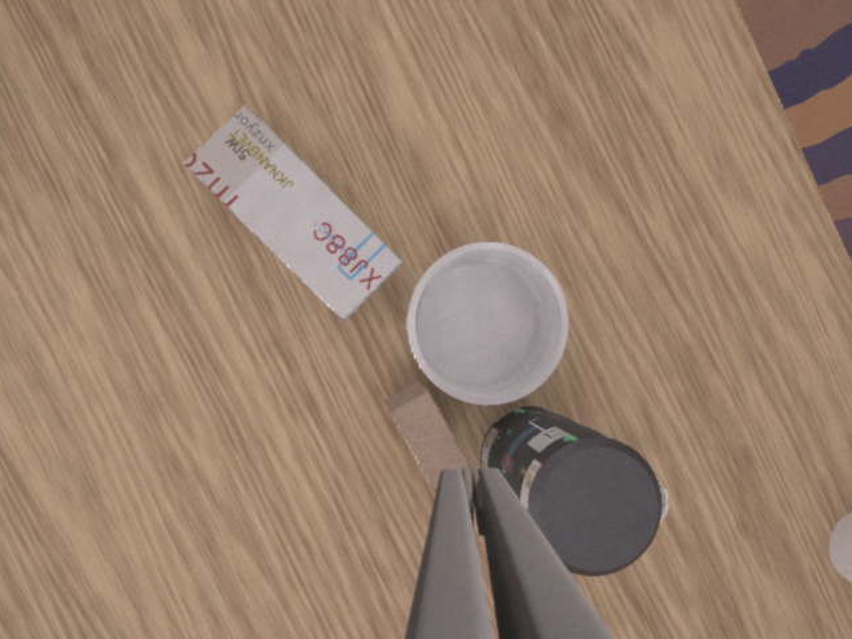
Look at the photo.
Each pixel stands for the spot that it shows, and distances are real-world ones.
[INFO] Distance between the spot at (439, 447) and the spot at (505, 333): 10 centimeters
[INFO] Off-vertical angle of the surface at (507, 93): 90 degrees
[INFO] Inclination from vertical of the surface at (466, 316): 90 degrees
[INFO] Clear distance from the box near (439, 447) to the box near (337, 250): 6 centimeters
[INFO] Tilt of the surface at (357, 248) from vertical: 90 degrees
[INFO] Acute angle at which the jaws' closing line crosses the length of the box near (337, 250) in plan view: 46 degrees
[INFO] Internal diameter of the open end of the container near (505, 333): 9 centimeters
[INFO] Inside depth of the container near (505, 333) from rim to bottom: 4 centimeters
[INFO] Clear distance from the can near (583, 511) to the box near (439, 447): 2 centimeters
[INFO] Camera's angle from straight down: 6 degrees
